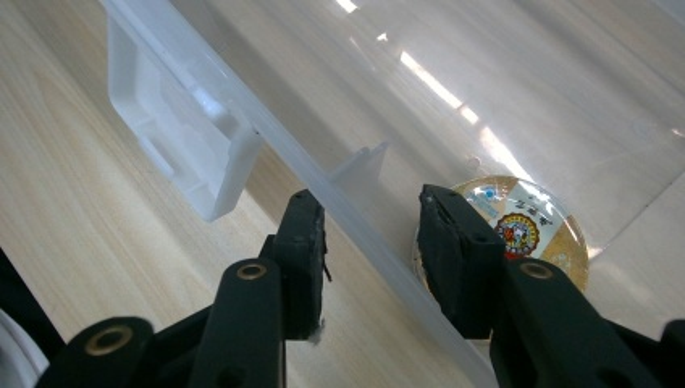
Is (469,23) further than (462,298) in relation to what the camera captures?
Yes

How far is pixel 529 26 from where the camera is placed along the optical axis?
193 millimetres

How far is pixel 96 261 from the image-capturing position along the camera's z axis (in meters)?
0.18

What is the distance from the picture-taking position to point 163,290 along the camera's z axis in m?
0.17

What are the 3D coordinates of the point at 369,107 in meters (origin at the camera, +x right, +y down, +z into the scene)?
(0.015, -0.046, 0.188)

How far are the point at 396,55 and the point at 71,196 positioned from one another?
190 millimetres

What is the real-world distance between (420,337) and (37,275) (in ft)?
0.64

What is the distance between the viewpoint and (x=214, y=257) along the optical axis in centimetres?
17.6

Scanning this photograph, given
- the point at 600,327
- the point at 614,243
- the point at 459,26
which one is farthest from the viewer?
the point at 459,26

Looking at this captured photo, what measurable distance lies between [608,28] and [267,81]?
190 millimetres

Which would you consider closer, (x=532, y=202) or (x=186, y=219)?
(x=532, y=202)

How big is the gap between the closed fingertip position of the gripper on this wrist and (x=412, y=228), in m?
0.07

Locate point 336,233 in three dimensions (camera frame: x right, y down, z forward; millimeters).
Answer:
(-3, 20, 176)

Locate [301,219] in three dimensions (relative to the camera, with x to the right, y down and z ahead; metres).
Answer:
(-0.010, 0.006, 0.086)

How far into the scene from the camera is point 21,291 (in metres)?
0.19

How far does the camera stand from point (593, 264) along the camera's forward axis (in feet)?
0.55

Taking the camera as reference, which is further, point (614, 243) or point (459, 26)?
point (459, 26)

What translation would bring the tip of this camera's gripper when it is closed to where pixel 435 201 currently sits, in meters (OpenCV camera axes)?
(0.017, -0.004, -0.014)

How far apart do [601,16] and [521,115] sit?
7.6cm

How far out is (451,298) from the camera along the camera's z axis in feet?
0.27

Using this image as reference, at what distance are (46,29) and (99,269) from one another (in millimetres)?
148

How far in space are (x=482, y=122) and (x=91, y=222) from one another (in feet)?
0.69

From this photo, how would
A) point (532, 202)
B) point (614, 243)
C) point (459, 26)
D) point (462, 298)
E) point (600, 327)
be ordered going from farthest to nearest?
point (459, 26) → point (614, 243) → point (532, 202) → point (462, 298) → point (600, 327)

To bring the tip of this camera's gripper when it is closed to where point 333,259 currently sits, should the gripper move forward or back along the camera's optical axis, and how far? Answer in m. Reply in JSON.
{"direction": "forward", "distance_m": 0.061}

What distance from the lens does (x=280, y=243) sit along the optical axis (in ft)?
0.25

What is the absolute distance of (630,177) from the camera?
0.576 feet

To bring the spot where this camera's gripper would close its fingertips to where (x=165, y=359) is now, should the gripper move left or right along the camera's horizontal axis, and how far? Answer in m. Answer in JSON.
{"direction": "left", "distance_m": 0.039}
